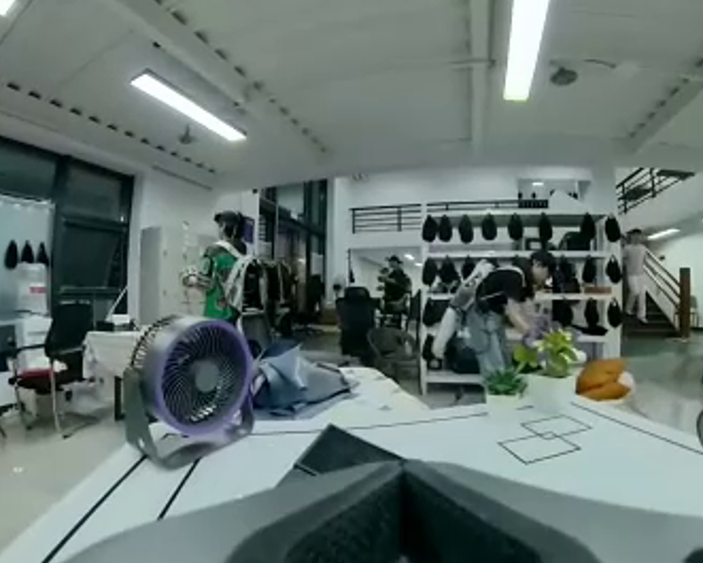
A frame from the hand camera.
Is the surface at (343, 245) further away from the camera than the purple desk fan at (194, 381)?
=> yes
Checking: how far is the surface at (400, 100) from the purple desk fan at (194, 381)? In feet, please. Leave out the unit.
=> 10.6
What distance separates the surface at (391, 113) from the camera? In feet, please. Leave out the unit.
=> 10.4
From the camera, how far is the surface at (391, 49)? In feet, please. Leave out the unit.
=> 7.3
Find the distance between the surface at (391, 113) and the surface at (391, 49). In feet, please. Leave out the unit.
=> 3.1
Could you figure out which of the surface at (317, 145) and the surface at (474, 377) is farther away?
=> surface at (317, 145)
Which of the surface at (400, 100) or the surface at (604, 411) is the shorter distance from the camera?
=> surface at (604, 411)
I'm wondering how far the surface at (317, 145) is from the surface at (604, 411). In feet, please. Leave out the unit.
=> 13.5
